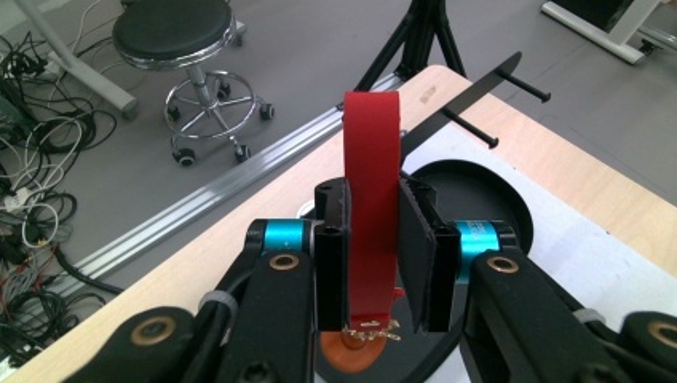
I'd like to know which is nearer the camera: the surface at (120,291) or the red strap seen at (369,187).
the red strap seen at (369,187)

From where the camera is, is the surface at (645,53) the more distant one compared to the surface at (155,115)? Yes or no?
yes

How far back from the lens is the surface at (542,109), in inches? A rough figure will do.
around 55 inches

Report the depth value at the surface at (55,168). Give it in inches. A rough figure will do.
around 47 inches

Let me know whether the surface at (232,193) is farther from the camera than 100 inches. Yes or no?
no

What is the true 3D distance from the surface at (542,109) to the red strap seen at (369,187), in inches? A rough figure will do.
around 61 inches

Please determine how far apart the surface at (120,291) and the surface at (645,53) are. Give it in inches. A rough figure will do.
around 90 inches

